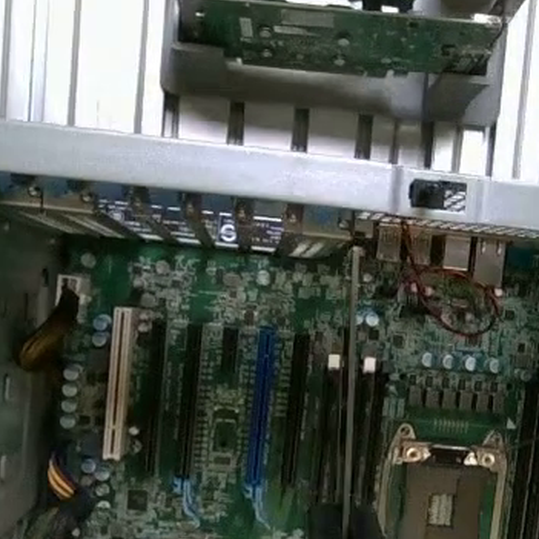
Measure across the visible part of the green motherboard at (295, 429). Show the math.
True size ≈ 27.2 cm
Endpoints: (58, 426), (517, 433)
Apparent size = √((517 - 58)² + (433 - 426)²) = 459 px
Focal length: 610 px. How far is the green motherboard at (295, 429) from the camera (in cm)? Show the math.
Depth = focal length × true size / apparent size = 610 × 27.2 / 459 = 36.1 cm
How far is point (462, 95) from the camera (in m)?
0.351
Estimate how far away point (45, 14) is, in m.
0.351
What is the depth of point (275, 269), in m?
0.353
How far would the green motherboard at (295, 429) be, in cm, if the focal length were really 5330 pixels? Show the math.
Depth = focal length × true size / apparent size = 5330 × 27.2 / 459 = 315.9 cm
